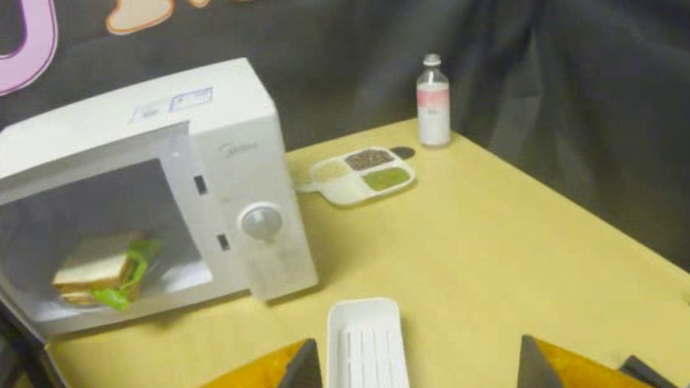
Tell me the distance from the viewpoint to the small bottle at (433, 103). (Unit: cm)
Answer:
roughly 69.2 centimetres
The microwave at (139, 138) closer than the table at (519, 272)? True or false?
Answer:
true
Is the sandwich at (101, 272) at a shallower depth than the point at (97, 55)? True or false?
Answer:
true
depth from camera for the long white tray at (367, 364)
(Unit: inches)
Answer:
roughly 13.9 inches
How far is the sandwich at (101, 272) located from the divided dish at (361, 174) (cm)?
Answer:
roughly 44.6 centimetres
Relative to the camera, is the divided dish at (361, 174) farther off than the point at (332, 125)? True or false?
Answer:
false
